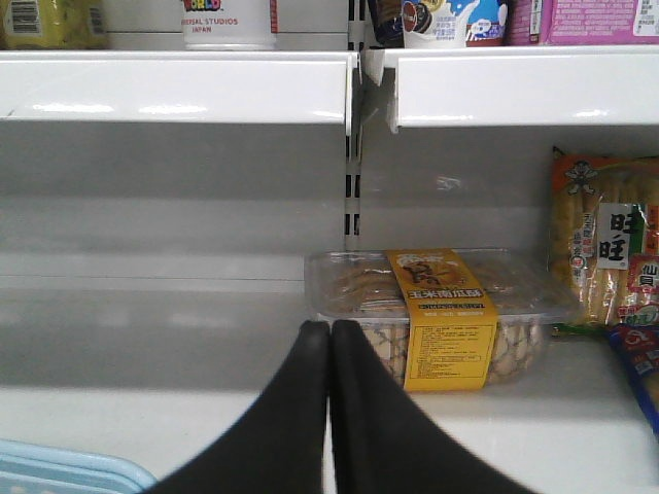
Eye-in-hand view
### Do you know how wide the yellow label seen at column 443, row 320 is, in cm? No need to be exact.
roughly 7 cm

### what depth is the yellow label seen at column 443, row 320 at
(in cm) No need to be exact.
42 cm.

